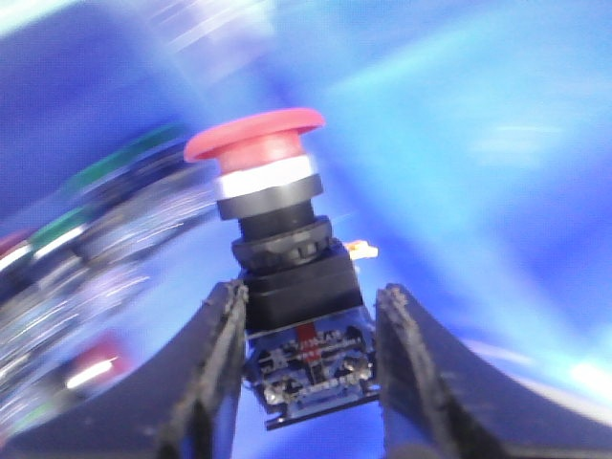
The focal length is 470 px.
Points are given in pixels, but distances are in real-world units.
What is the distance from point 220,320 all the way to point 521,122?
42.1 cm

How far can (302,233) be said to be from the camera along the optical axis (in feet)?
0.367

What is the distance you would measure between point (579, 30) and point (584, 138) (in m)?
0.123

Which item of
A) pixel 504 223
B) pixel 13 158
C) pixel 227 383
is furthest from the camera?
pixel 504 223

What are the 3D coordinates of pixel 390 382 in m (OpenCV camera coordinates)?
(0.018, 0.037, 0.099)

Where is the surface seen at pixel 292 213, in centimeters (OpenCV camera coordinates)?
(-0.4, 0.1, 11.3)

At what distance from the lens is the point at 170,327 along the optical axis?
356 mm

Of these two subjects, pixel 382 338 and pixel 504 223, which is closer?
pixel 382 338

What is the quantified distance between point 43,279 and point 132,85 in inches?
5.93

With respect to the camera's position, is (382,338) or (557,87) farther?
(557,87)

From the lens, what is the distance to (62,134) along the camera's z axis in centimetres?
32.7

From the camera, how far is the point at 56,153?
1.112 feet

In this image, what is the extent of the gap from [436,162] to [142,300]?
27.2cm

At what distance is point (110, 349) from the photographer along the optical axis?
34.4 cm

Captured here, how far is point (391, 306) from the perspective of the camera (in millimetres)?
98

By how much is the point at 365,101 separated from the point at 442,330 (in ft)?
1.203

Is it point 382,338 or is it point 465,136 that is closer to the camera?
point 382,338

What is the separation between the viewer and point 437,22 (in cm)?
46.6

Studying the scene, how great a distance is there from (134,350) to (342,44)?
1.061 feet

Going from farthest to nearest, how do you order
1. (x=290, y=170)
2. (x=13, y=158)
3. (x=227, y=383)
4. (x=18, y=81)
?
(x=13, y=158) > (x=18, y=81) > (x=290, y=170) > (x=227, y=383)

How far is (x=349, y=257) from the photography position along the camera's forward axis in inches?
4.45

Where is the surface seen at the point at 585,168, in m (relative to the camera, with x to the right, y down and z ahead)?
(0.253, -0.036, 0.428)

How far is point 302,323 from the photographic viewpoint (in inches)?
4.41
